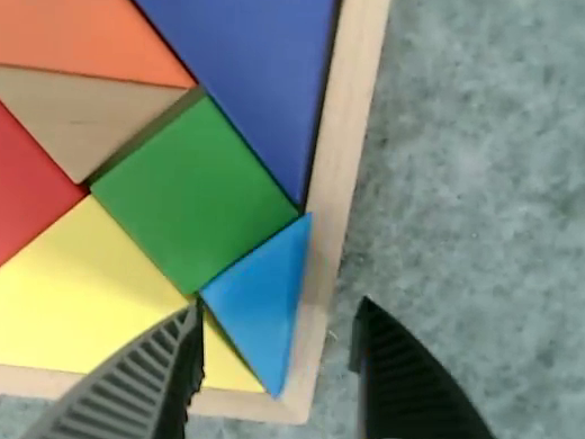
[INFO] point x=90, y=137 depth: 12.9cm
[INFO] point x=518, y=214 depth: 14.8cm
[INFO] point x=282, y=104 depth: 12.8cm
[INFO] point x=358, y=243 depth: 14.9cm
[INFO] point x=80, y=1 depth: 11.9cm
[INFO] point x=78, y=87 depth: 12.4cm
